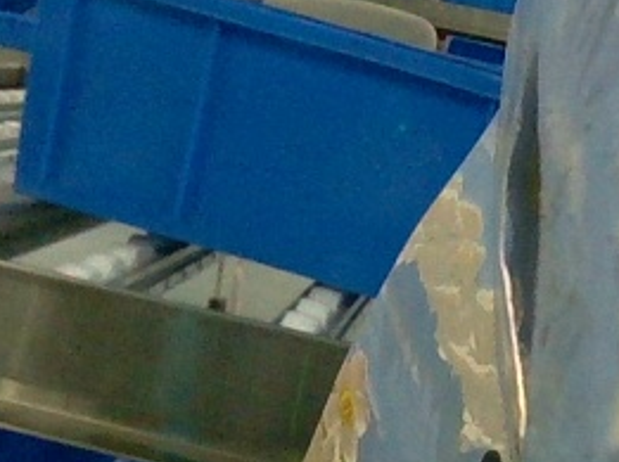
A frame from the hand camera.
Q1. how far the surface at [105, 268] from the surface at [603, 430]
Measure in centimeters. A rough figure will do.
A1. Somewhere around 63 centimeters.

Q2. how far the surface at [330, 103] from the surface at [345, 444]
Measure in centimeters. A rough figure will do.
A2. Somewhere around 48 centimeters.

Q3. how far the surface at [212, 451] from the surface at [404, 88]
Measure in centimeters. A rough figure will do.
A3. Somewhere around 26 centimeters.

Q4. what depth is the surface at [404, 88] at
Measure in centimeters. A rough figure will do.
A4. Looks like 62 centimeters.

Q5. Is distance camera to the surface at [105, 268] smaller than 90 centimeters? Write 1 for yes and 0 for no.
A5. 1

